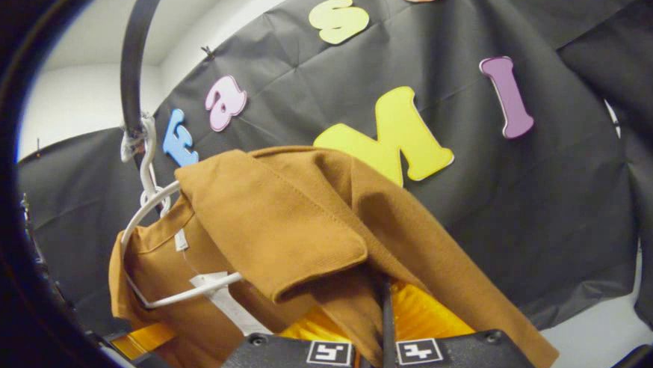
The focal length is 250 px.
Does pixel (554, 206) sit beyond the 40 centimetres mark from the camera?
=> Yes.
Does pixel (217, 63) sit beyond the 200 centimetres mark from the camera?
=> No.
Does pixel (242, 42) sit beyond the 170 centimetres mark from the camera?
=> No.
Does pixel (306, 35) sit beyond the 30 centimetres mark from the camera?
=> Yes.
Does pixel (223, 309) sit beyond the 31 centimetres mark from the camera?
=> No.
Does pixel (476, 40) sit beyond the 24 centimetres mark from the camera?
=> Yes.
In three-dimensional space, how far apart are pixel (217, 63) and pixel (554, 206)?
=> ~148.2 centimetres.
